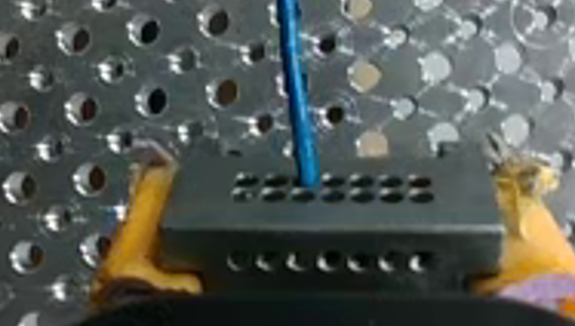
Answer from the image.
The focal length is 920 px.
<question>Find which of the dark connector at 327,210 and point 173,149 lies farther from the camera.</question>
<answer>point 173,149</answer>
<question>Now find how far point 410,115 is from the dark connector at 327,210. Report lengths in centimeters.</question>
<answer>14.0</answer>
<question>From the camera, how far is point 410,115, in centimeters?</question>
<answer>25.3</answer>
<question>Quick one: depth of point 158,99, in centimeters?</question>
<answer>26.2</answer>
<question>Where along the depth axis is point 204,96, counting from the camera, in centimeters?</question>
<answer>25.9</answer>
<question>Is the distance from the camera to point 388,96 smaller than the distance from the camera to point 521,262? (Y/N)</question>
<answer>N</answer>
